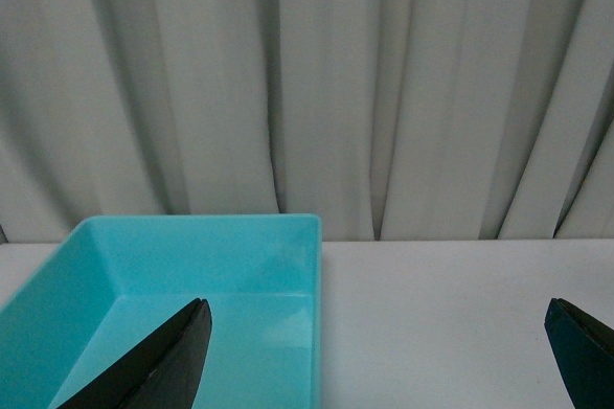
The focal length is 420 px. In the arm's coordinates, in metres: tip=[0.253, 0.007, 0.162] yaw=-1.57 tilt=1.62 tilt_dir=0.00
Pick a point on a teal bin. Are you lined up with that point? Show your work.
Teal bin: at (121, 275)
Spot straight below the gripper: below the image
Gap right in the image: about -0.236 m
Gap up in the image: about 0.295 m
Image right, in the arm's axes = (cos(yaw), sin(yaw)) = (cos(-1.57), sin(-1.57)) = (0.001, -1.000)
Image up, in the arm's axes = (-sin(yaw), cos(yaw)) = (1.000, 0.001)
Move = gap right * image right + gap up * image up = -0.236 * (0.001, -1.000) + 0.295 * (1.000, 0.001) = (0.295, 0.236) m
Goal = tip + move = (0.253, 0.007) + (0.295, 0.236) = (0.548, 0.243) m
Distance to move = sqrt(0.295^2 + 0.236^2) = 0.378 m
Lined up (within 0.02 m)? 0.378 >= 0.02, so no
